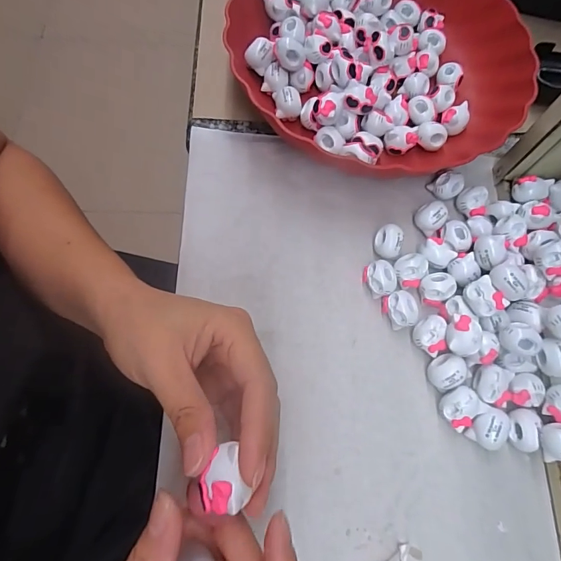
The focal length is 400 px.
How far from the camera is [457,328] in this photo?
10.26 inches

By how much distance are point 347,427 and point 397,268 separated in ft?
0.375

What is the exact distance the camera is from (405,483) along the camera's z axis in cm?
25.8

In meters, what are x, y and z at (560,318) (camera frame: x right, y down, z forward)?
(0.175, 0.023, 0.244)

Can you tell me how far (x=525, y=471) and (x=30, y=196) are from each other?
0.374 meters

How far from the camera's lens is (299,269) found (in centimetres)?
30.0

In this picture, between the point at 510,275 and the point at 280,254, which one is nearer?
the point at 510,275

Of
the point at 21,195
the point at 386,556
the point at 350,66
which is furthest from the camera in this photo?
the point at 350,66

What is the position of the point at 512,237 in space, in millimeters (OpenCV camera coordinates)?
(165, -31, 277)

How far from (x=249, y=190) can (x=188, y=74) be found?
1719 mm

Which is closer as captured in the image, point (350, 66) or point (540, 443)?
point (540, 443)

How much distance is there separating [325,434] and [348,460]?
21 millimetres

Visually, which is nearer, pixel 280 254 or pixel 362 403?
pixel 362 403

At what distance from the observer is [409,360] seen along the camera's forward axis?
0.281 meters

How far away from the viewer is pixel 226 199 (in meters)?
0.315

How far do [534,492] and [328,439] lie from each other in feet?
0.444

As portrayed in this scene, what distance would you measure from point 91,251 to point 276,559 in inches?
7.63

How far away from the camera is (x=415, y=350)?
0.282 meters

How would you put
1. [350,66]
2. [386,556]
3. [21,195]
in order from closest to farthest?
[386,556], [21,195], [350,66]

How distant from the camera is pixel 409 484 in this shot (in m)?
0.257

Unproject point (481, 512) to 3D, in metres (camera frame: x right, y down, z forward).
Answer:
(0.126, 0.144, 0.253)

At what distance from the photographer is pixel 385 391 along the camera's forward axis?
10.82 inches

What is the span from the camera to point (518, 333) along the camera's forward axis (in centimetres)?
25.1
